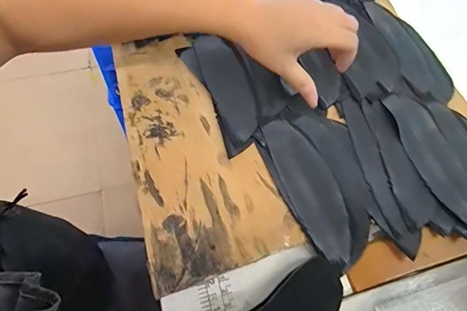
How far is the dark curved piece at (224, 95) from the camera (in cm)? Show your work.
Opposite edges: (199, 34), (251, 143)
Actual size ≈ 12.6 cm
Size in the image = sqrt((251 - 199)^2 + (143 - 34)^2) = 121 px
Focal length ≈ 340 px
Depth = focal length * actual size / size in the image = 340 * 12.6 / 121 = 35.4 cm
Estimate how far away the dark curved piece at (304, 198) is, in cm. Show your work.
Opposite edges: (271, 121), (347, 262)
Actual size ≈ 14.6 cm
Size in the image = sqrt((347 - 271)^2 + (262 - 121)^2) = 160 px
Depth = focal length * actual size / size in the image = 340 * 14.6 / 160 = 31.0 cm
